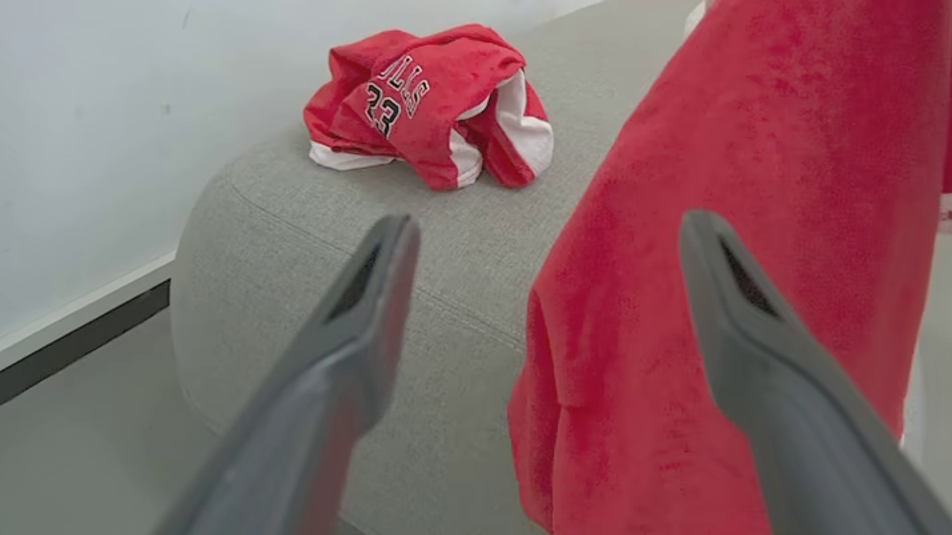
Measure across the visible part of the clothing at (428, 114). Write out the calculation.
Physical size ≈ 10.5 cm
Opposite edges: (425, 38), (431, 187)
Size in the image = √((431 − 425)² + (187 − 38)²) = 149 px
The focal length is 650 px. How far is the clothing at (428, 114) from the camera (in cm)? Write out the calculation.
Distance = focal length × physical size / size in the image = 650 × 10.5 / 149 = 45.8 cm
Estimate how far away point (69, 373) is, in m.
0.68
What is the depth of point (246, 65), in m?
0.76
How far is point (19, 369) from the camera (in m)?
0.64
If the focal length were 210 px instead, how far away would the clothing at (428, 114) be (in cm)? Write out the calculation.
Distance = focal length × physical size / size in the image = 210 × 10.5 / 149 = 14.8 cm
